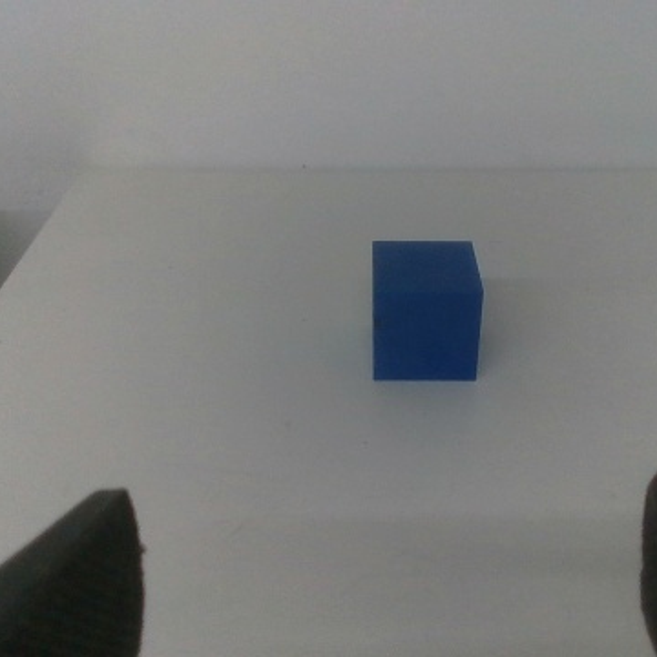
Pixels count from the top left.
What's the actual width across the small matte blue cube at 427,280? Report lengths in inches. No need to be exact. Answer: Around 2 inches
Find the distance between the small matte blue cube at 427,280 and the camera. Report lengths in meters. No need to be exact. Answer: Around 0.38 meters
